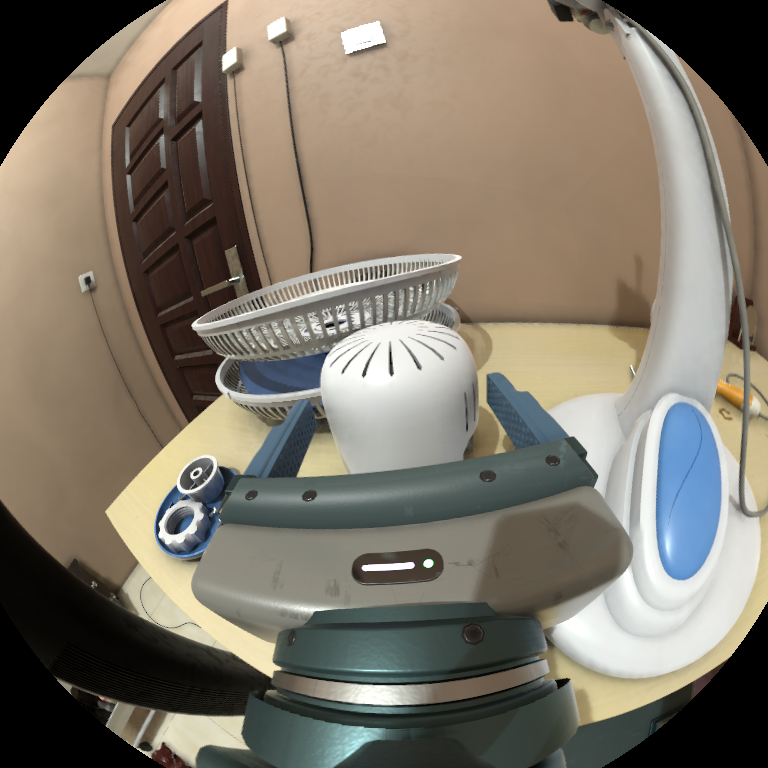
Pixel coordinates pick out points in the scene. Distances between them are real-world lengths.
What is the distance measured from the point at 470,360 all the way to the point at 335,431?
0.089 metres

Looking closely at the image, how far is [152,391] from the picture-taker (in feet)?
3.402

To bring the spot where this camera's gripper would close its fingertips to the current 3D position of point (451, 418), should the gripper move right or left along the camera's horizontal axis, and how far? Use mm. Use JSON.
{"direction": "right", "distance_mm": 26}

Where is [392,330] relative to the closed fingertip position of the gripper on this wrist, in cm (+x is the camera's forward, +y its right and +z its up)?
(-0.5, -0.4, 4.3)

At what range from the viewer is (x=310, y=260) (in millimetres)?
515

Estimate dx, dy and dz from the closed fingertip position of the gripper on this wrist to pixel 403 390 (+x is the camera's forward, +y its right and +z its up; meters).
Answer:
(-0.039, 0.000, 0.007)

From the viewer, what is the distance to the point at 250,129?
1.192 ft

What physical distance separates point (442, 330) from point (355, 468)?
100mm

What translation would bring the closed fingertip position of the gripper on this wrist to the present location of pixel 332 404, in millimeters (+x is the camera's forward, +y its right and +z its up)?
(-21, -37, -1)

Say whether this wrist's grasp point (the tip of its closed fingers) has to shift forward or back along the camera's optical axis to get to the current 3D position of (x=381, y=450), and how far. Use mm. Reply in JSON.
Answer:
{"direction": "back", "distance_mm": 26}

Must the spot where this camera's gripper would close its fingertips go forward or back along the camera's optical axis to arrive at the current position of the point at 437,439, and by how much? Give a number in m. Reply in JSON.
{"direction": "back", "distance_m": 0.028}

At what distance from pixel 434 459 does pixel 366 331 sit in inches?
3.49

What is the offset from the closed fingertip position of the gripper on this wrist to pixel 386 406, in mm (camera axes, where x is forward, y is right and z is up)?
(-38, -8, 0)

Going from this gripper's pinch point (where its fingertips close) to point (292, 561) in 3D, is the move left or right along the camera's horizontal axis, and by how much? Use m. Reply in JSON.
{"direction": "left", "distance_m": 0.030}

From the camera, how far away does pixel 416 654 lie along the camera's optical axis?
0.024 m

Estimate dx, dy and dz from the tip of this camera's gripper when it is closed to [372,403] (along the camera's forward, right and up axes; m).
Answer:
(-0.036, -0.015, 0.001)

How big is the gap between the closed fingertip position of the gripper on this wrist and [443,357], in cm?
4.5

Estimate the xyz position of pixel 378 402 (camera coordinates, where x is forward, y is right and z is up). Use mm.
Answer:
(126, -3, -9)

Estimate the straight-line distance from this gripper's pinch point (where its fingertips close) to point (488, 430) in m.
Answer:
0.119

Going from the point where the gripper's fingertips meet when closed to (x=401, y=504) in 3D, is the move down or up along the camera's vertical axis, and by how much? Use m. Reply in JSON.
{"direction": "down", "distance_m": 0.020}
